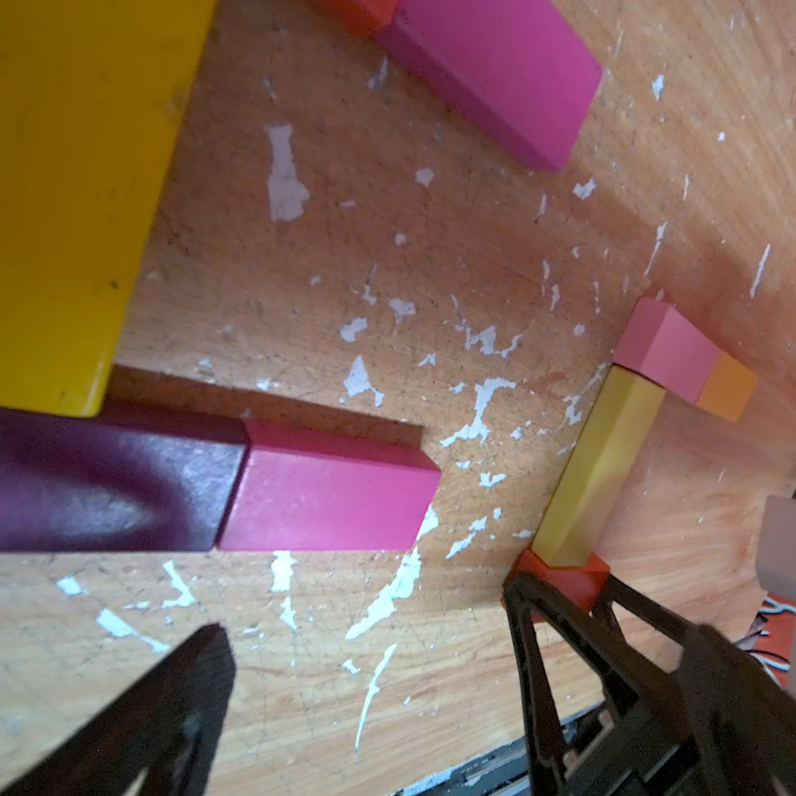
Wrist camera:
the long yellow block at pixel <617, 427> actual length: 8.8 cm
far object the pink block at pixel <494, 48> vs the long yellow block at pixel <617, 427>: The long yellow block
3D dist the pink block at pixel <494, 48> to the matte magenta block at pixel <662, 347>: 13.1 cm
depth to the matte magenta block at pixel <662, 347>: 19.4 cm
